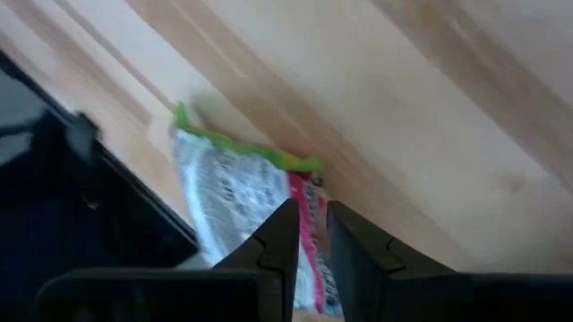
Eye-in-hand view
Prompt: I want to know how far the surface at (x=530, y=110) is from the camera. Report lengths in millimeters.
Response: 110 millimetres

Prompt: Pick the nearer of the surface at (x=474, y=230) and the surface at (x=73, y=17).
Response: the surface at (x=474, y=230)

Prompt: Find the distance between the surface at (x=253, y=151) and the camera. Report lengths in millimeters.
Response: 146 millimetres

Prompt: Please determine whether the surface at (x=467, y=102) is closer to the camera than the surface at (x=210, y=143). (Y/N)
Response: Y

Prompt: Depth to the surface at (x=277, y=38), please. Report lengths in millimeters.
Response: 142 millimetres

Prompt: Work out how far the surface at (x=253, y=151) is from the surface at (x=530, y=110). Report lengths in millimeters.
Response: 116 millimetres

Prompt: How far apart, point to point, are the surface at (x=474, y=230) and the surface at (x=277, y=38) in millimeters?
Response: 135 millimetres

